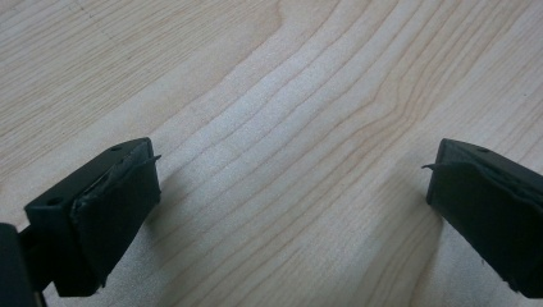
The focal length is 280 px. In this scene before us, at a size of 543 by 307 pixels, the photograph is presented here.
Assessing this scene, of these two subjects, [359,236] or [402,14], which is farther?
[402,14]

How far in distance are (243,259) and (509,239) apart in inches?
2.74

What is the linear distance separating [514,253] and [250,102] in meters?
0.089

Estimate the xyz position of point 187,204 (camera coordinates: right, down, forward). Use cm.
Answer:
(-2.9, 1.7, 9.5)

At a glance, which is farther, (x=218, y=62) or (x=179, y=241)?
(x=218, y=62)

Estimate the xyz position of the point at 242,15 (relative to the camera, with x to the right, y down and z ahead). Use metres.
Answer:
(-0.013, -0.063, 0.126)

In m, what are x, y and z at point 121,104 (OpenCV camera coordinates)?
(-0.059, -0.019, 0.108)

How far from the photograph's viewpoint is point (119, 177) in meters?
0.067

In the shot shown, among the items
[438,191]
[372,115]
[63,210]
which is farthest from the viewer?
[372,115]

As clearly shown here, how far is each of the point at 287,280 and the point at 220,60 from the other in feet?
0.290

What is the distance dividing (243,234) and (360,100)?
0.226 ft

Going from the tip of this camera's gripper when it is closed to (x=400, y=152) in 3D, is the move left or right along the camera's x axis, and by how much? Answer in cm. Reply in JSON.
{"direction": "right", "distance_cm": 3.9}

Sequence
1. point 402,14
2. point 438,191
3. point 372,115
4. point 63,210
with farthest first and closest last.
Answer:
point 402,14 > point 372,115 > point 438,191 > point 63,210

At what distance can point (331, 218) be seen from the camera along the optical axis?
0.312ft

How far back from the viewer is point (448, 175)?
0.257ft

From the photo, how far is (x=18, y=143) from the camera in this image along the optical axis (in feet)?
0.333

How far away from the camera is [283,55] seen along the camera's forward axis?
11.8 centimetres

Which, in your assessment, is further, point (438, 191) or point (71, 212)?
point (438, 191)

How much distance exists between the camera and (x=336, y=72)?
116mm

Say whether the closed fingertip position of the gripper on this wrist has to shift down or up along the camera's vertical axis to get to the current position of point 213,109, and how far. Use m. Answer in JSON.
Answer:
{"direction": "up", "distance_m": 0.025}

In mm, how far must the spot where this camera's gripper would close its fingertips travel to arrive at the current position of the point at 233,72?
48

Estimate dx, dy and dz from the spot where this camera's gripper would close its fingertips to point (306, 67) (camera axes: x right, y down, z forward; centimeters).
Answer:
(0.5, -4.4, 0.3)

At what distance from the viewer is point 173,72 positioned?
0.114 meters

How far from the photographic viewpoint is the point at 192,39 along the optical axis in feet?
0.395

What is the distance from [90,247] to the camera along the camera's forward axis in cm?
5.6

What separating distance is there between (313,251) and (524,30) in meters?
0.142

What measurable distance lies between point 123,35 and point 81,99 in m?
0.034
